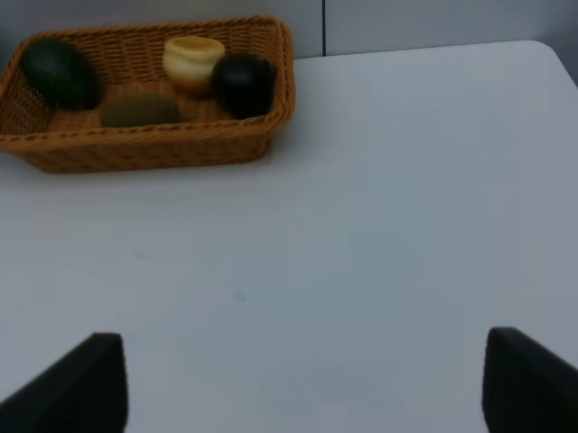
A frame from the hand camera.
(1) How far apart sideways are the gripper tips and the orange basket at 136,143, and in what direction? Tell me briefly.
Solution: Roughly 139 millimetres left.
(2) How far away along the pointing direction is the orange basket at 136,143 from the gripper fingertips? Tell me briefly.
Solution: Approx. 384 millimetres.
